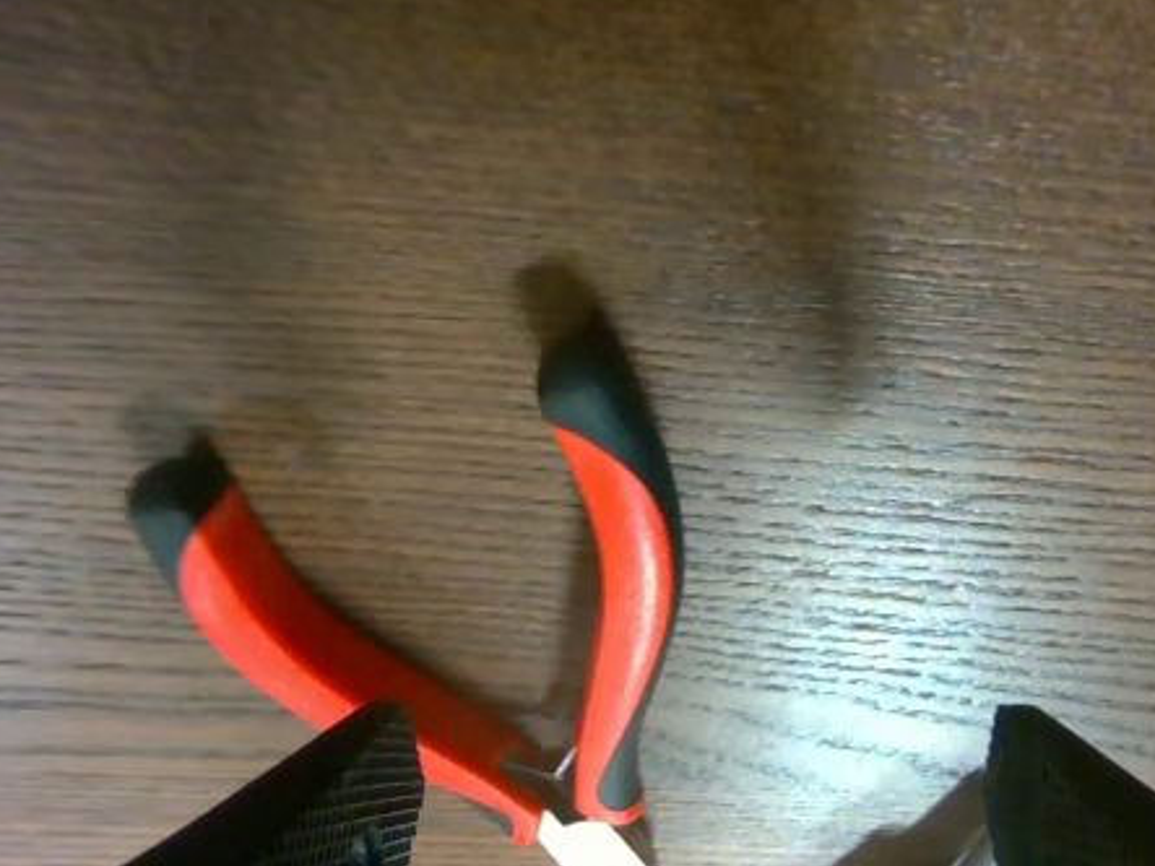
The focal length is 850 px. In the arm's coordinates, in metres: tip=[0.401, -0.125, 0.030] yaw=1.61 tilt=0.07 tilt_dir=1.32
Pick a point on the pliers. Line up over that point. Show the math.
Pliers: at (310, 661)
Going straight down, the gripper lands at: (687, 605)
Offset right in the picture ~ -0.054 m
Offset up in the picture ~ -0.010 m
Picture right, in the arm's axes = (cos(yaw), sin(yaw)) = (cos(1.61), sin(1.61)) = (-0.039, 0.999)
Picture up, in the arm's axes = (-sin(yaw), cos(yaw)) = (-0.999, -0.039)
Move = offset right * picture right + offset up * picture up = -0.054 * (-0.039, 0.999) + (-0.010) * (-0.999, -0.039) = (0.012, -0.054) m
New position = tip + move = (0.401, -0.125) + (0.012, -0.054) = (0.413, -0.179) m
Length of the move = sqrt(0.012**2 + (-0.054)**2) = 0.055 m
Lined up before moving (within 0.02 m)? 0.055 >= 0.02, so no
